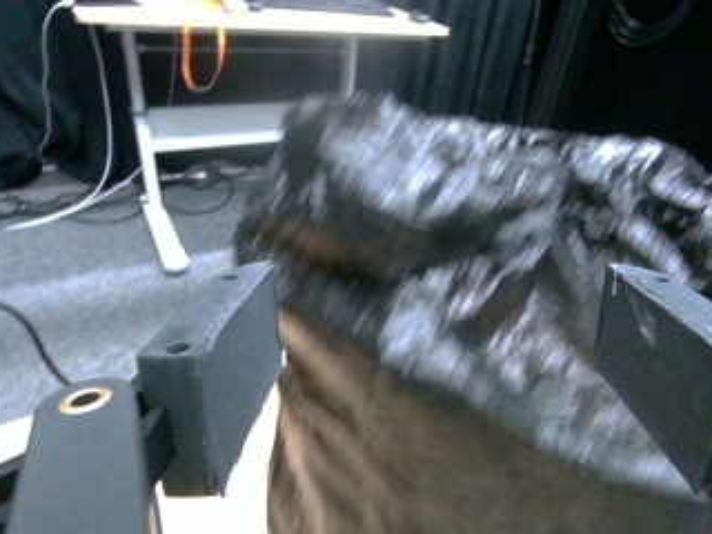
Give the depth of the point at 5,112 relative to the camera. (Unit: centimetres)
Its depth is about 160.2 centimetres.
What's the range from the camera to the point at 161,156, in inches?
About 78.1 inches.
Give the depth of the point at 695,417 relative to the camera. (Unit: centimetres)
The depth is 7.0 centimetres.
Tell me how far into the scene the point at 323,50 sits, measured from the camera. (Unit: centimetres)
Close to 176.8 centimetres.
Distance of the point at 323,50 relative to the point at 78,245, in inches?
They're about 42.0 inches apart.
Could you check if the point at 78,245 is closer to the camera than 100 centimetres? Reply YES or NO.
NO
